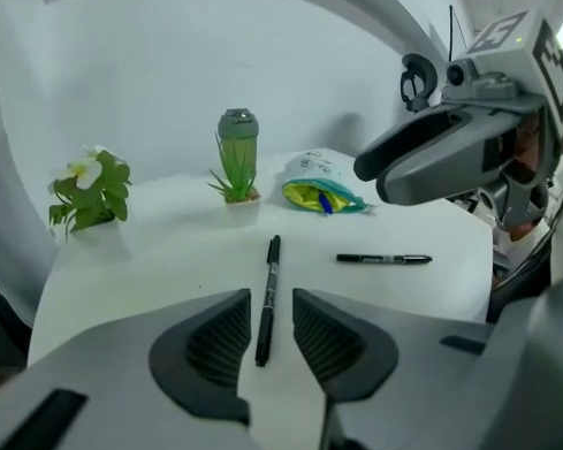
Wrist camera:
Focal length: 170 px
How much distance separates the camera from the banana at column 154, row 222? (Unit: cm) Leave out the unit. no banana visible
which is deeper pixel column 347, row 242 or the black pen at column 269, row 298 pixel column 347, row 242
